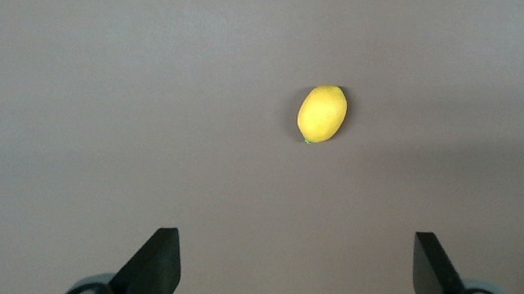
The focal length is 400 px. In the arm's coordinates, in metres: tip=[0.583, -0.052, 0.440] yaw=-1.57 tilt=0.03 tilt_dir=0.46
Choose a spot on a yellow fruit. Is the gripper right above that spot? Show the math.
Yellow fruit: pixel (322, 112)
Spot straight below the gripper: (319, 129)
Error right in the image ≈ 0.005 m
Error up in the image ≈ 0.024 m
Image right, in the arm's axes = (cos(yaw), sin(yaw)) = (cos(-1.57), sin(-1.57)) = (0.001, -1.000)
Image up, in the arm's axes = (-sin(yaw), cos(yaw)) = (1.000, 0.001)
Move = error right * image right + error up * image up = 0.005 * (0.001, -1.000) + 0.024 * (1.000, 0.001) = (0.024, -0.005) m
Goal = tip + move = (0.583, -0.052) + (0.024, -0.005) = (0.607, -0.057) m
Distance to move = sqrt(0.024^2 + (-0.005)^2) = 0.025 m
Lined up (within 0.02 m)? 0.025 >= 0.02, so no
